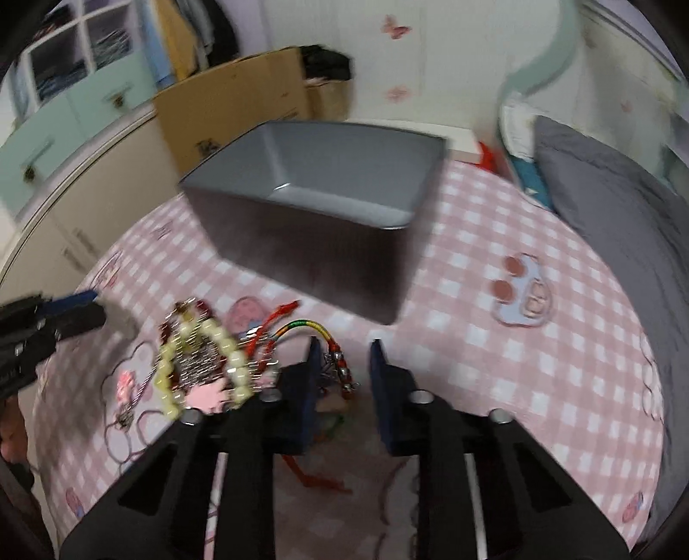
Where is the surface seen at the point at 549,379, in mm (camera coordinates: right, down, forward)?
(113, 54, 106)

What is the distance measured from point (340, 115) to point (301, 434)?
1.30 meters

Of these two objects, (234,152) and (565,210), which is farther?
(565,210)

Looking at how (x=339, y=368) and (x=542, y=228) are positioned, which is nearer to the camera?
(x=339, y=368)

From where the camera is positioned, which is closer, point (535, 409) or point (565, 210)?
point (535, 409)

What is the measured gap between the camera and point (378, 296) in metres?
0.12

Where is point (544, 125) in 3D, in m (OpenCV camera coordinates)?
(0.776, -0.600, 0.675)

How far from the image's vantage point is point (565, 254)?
156mm

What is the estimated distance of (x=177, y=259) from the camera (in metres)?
0.19

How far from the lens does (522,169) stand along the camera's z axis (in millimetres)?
734

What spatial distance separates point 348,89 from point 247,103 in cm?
73.4

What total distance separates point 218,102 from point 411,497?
846 mm

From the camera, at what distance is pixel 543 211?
186mm

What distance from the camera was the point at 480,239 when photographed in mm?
170

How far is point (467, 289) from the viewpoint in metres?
0.15

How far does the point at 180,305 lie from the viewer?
155 mm

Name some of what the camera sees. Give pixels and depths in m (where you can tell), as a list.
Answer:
- multicoloured braided cord (309,324)
- cream bracelet (224,349)
- grey open box (327,189): 0.209 m

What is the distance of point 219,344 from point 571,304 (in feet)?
0.71
